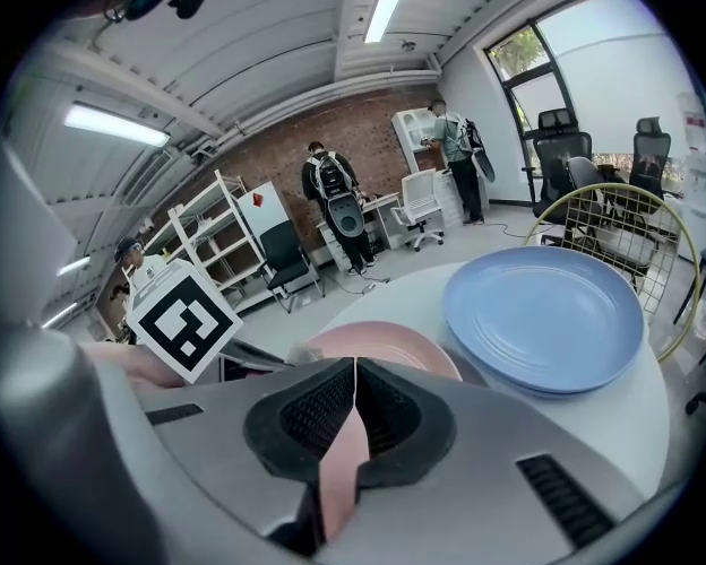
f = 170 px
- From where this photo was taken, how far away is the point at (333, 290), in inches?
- 78.2 in
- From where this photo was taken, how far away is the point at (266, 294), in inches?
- 93.7 in
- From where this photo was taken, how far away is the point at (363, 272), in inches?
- 81.7 in
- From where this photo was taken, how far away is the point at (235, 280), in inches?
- 85.9 in
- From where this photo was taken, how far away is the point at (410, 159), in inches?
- 88.2 in
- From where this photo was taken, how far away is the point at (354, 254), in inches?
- 80.4 in
